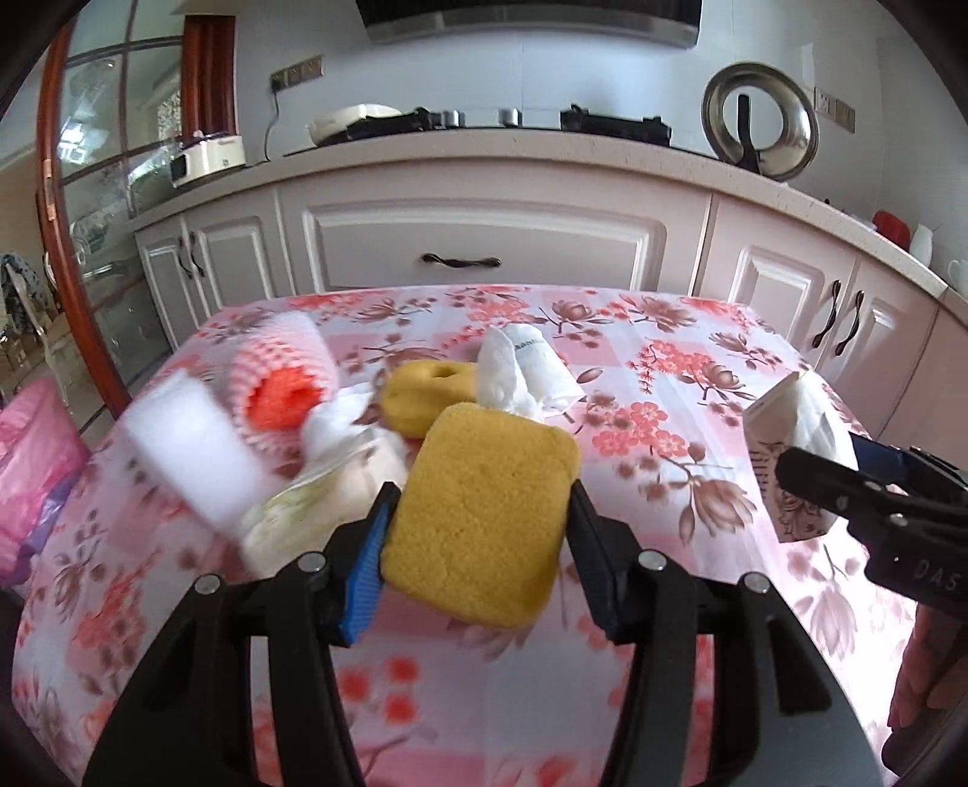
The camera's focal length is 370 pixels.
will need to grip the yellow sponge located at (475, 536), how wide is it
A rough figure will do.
5 centimetres

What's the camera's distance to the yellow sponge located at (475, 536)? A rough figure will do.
10 centimetres

